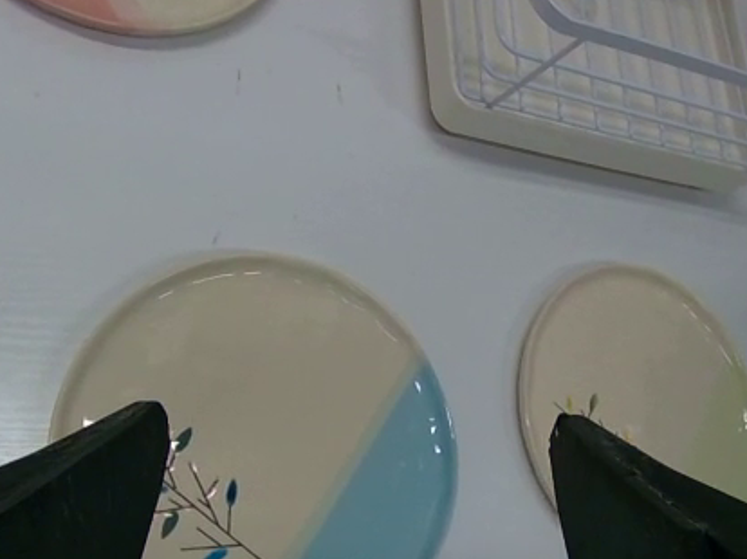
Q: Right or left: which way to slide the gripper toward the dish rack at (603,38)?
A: Right
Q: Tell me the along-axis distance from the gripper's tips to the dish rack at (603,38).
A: 254 mm
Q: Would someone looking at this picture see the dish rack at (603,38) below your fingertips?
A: No
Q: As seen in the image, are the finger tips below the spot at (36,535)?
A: No
